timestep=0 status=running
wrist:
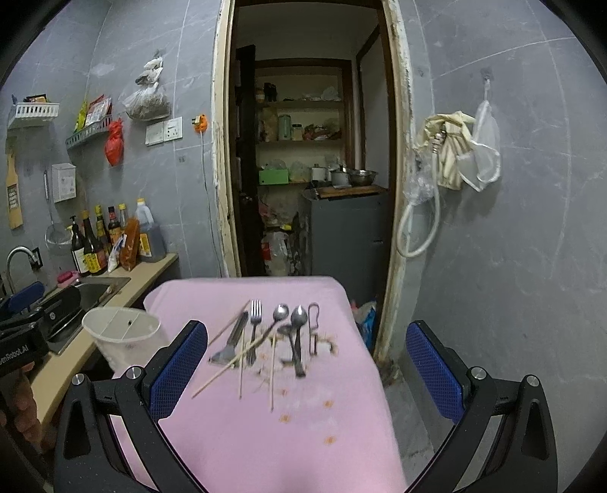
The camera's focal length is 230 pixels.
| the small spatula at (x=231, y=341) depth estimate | 43 cm. |
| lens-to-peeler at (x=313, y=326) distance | 47 cm. |
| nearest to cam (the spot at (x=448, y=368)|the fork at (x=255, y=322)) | The spot at (x=448, y=368). |
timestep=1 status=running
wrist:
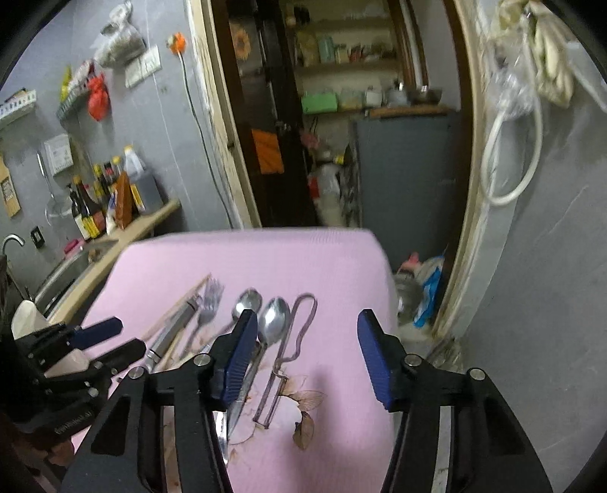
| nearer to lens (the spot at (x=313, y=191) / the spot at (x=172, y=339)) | The spot at (x=172, y=339). |
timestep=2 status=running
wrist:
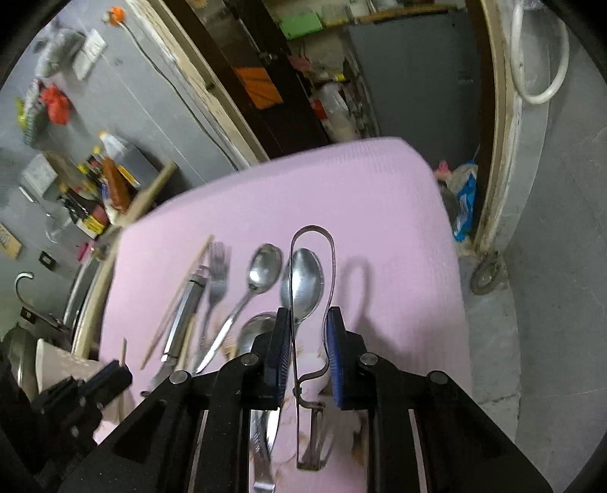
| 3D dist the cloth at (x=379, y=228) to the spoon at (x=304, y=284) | 7 cm. |
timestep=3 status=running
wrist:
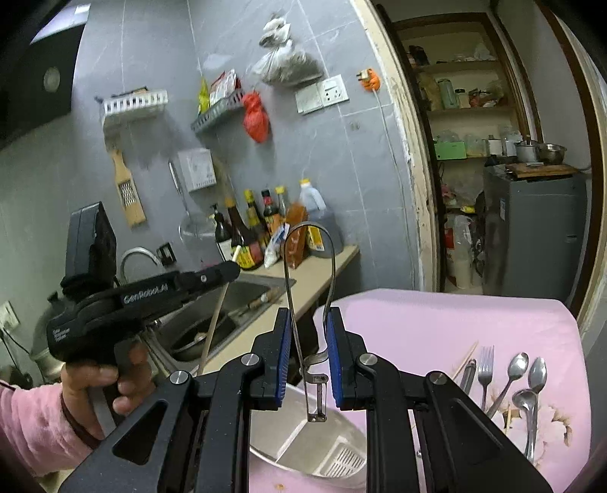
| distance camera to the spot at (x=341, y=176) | 69 cm. |
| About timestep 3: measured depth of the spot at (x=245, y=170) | 90 cm. |
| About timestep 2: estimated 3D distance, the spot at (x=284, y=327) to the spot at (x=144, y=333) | 25 cm. |
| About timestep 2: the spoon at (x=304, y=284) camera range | 18 cm. |
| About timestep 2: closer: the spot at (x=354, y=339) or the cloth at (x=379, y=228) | The spot at (x=354, y=339). |
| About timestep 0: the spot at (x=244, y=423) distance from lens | 26 cm. |
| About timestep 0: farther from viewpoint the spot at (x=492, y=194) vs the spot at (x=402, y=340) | The spot at (x=402, y=340). |
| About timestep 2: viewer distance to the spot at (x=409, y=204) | 17 cm. |
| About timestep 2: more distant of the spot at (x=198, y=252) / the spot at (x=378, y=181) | The spot at (x=198, y=252). |
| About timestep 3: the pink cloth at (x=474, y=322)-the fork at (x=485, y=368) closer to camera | The fork. |
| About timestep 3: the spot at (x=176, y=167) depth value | 77 cm. |
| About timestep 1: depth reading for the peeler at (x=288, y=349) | 21 cm. |
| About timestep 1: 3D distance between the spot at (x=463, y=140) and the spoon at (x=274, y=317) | 69 cm. |
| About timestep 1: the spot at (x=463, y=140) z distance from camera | 50 cm. |
